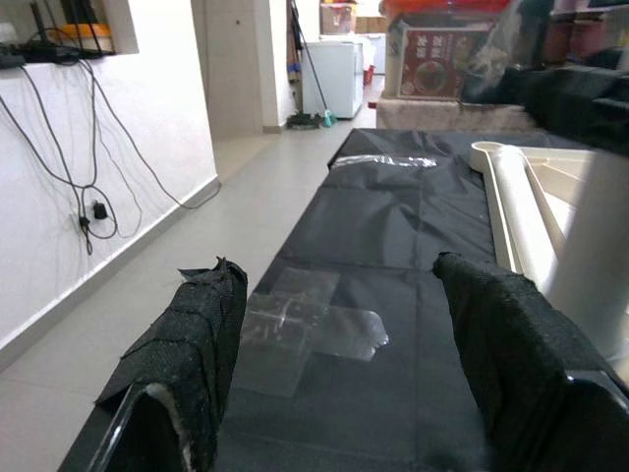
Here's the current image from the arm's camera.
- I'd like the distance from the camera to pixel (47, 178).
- Approximately 125.7 cm
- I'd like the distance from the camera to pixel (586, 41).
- Approximately 101.6 cm
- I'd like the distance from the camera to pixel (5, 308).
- Approximately 115.9 cm
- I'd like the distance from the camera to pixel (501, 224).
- Approximately 39.9 cm
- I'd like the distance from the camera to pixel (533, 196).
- Approximately 45.4 cm
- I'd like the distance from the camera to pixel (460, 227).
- Approximately 43.6 cm
